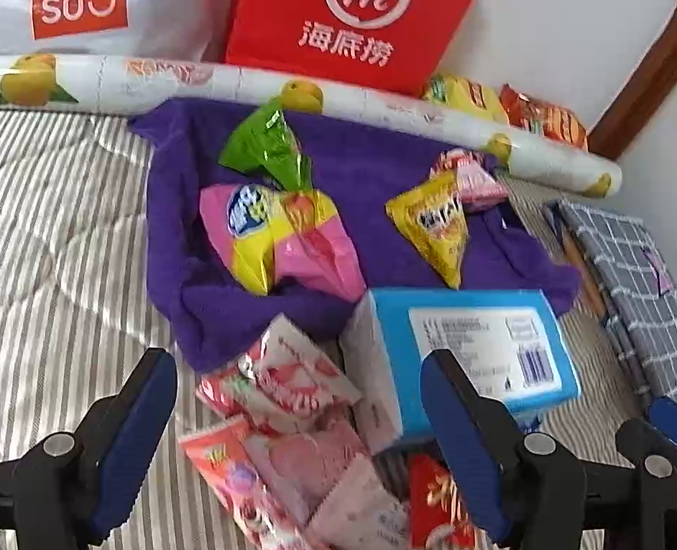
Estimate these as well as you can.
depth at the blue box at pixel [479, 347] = 10 in
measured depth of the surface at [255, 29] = 15 in
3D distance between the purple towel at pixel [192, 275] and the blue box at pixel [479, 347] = 7 in
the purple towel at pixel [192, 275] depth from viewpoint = 9 in
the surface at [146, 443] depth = 3 in
